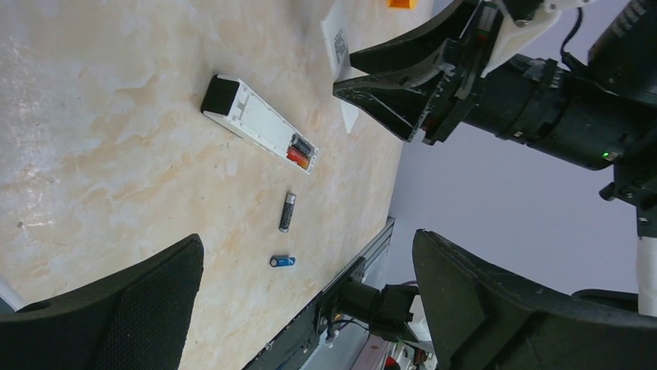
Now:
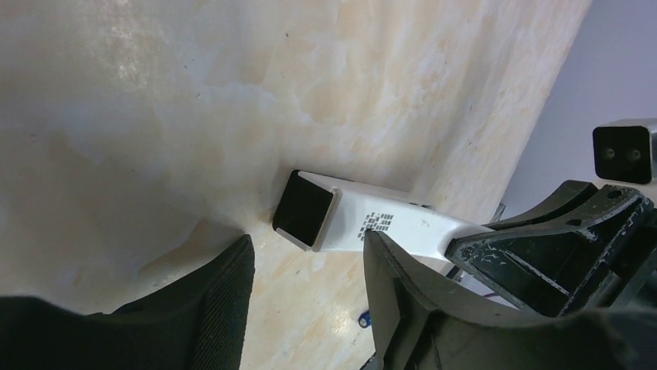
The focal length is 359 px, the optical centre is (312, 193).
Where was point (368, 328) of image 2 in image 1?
[280, 280]
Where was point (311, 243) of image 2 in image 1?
[224, 111]
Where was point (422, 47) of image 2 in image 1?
[291, 25]
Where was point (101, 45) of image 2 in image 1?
out of view
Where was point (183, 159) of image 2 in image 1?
[146, 25]
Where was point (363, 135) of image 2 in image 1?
[257, 71]
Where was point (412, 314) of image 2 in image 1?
on the gripper
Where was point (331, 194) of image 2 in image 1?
[235, 81]
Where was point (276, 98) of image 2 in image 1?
[200, 13]
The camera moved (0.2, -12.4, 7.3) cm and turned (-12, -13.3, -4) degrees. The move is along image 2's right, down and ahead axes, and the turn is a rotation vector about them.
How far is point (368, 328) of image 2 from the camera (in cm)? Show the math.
In image 1: (280, 280)
Lens distortion: small
Without the rotation = (280, 280) rotated by (12, 13.3, 4) degrees = (360, 204)
Parallax in y = 204 − 328 = -124 px
Pixels from centre = 204 − 193 = 11 px
Depth = (focal length × move down − pixels from centre × move ahead) / parallax = (359 × (-12.4) − 11 × 7.3) / (-124) = (-4451.6 − 80.3) / (-124) = -4531.9 / (-124) = 36.5 cm
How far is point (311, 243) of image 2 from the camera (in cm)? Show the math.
In image 1: (224, 111)
Lens distortion: small
Without the rotation = (224, 111) rotated by (12, 13.3, 4) degrees = (315, 27)
Parallax in y = 27 − 243 = -216 px
Pixels from centre = 27 − 193 = -166 px
Depth = (focal length × move down − pixels from centre × move ahead) / parallax = (359 × (-12.4) − (-166) × 7.3) / (-216) = (-4451.6 − (-1211.8)) / (-216) = -3239.8 / (-216) = 15.0 cm
